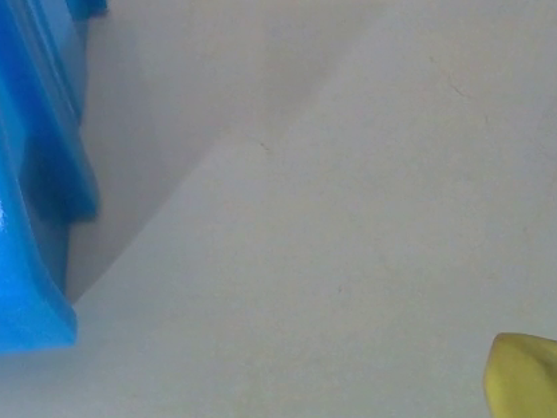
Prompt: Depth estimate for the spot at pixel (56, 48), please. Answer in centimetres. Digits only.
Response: 18

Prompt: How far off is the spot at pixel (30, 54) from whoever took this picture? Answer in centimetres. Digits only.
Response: 13

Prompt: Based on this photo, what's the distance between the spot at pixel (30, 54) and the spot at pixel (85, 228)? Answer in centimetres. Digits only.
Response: 8

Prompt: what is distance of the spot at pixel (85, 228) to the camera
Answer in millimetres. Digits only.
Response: 191

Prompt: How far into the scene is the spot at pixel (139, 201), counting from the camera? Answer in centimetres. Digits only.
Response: 20

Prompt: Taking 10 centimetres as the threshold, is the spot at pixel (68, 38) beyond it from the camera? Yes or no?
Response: yes

